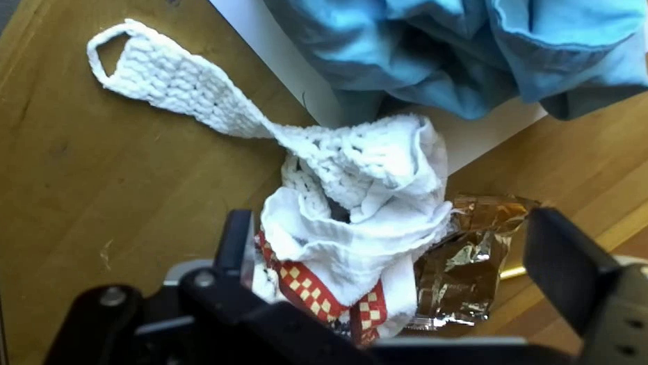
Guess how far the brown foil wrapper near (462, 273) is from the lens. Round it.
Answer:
45 cm
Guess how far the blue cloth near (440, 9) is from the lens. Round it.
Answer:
23 cm
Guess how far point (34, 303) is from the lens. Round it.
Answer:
42 cm
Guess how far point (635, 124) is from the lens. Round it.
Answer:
40 cm
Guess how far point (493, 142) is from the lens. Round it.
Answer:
39 cm
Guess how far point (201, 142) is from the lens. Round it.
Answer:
35 cm
